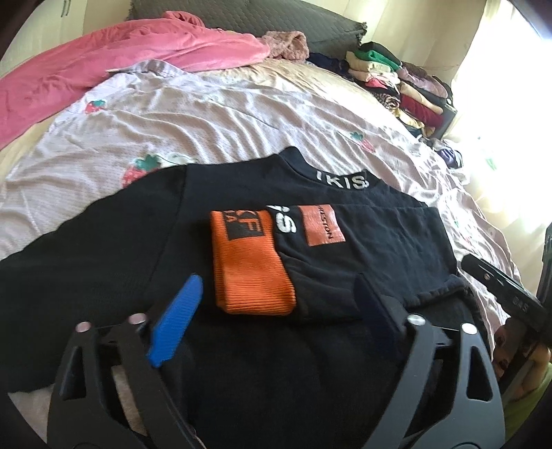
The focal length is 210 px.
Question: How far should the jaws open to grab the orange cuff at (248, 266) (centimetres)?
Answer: 5.1 cm.

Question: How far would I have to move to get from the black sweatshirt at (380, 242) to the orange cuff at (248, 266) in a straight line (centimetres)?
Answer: 15.0 cm.

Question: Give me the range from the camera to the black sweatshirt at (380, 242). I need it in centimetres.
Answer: 21.5 cm.

